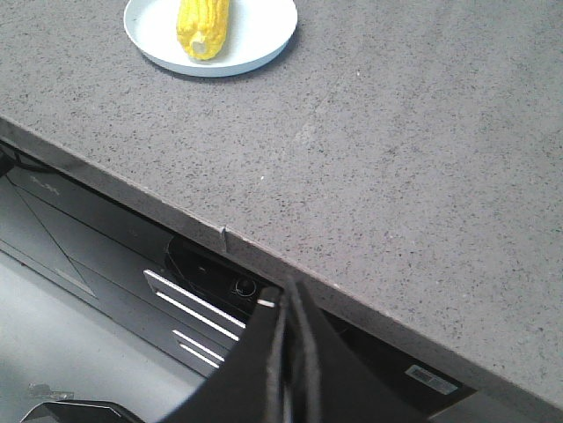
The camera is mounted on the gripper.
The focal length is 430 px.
point (541, 110)/point (391, 212) farther from lens - point (541, 110)
point (126, 92) camera distance - 41.8 centimetres
point (122, 362) observed depth - 112.0 centimetres
estimated depth of point (374, 364) - 40.2 centimetres
